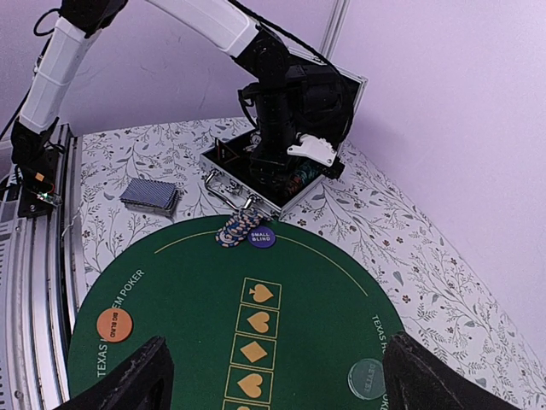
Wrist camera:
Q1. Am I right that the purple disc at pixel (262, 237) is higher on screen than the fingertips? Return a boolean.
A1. true

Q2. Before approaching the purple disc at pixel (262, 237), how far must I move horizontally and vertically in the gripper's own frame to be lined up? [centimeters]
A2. left: 1.9 centimeters, down: 16.6 centimeters

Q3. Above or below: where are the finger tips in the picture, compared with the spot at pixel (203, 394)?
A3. above

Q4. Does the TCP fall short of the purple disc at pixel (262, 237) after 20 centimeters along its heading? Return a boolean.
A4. true

